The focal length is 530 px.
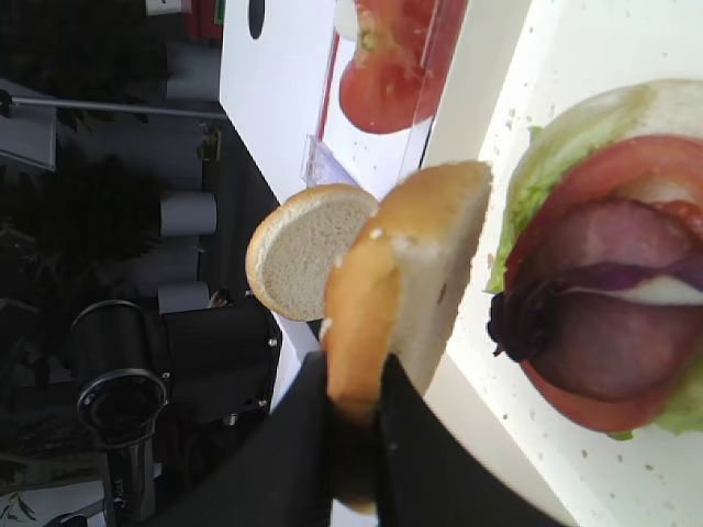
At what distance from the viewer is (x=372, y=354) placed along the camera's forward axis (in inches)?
3.75

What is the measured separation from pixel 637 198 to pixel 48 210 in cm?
377.0

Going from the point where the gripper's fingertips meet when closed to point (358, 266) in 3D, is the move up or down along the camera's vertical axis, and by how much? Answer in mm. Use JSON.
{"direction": "up", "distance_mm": 30}

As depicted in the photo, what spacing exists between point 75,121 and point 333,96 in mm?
3443

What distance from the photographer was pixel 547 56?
0.696ft

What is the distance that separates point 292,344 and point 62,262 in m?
3.506

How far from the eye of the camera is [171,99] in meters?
3.108

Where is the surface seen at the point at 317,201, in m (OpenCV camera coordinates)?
(-0.019, -0.024, 0.276)

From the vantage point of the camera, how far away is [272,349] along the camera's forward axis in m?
0.458

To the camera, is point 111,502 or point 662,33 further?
point 111,502

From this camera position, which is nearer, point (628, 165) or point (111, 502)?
point (628, 165)

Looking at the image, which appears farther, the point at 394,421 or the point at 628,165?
the point at 628,165

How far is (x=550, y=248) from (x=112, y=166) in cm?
370.7

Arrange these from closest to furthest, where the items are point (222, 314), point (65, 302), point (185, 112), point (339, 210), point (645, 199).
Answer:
point (645, 199) → point (339, 210) → point (222, 314) → point (185, 112) → point (65, 302)

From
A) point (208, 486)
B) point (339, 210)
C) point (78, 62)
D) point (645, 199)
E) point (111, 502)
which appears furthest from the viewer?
point (78, 62)

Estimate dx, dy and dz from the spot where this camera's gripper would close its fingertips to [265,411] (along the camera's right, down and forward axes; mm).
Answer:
(-81, 117, 371)

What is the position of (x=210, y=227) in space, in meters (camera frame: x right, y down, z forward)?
(-1.016, -0.135, 3.783)

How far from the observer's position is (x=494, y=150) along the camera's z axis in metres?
0.241

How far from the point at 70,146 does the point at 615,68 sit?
369.4 cm

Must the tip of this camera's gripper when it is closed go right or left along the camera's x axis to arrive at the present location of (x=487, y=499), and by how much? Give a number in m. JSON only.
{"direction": "right", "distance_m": 0.017}

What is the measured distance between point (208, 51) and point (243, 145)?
566 mm

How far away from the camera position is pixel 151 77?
9.958 feet

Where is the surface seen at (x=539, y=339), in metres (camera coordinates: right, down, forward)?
(0.054, 0.027, 0.156)

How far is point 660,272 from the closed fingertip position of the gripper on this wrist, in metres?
0.075

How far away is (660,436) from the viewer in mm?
174

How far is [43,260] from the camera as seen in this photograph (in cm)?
338.9

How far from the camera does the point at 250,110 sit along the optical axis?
600mm
